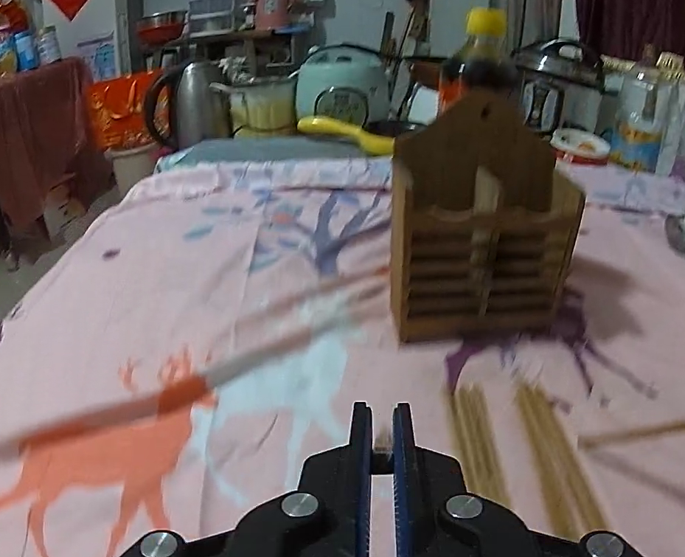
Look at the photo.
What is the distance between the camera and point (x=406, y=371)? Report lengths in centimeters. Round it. 34 cm.
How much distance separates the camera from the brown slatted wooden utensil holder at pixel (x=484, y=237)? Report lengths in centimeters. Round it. 33 cm.
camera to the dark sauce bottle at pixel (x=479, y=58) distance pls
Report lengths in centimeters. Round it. 34 cm.
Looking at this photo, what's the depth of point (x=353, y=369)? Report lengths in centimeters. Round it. 34 cm.
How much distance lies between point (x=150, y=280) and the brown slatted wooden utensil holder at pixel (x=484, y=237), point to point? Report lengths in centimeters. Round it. 34 cm.
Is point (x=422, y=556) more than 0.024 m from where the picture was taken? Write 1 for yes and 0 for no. 1
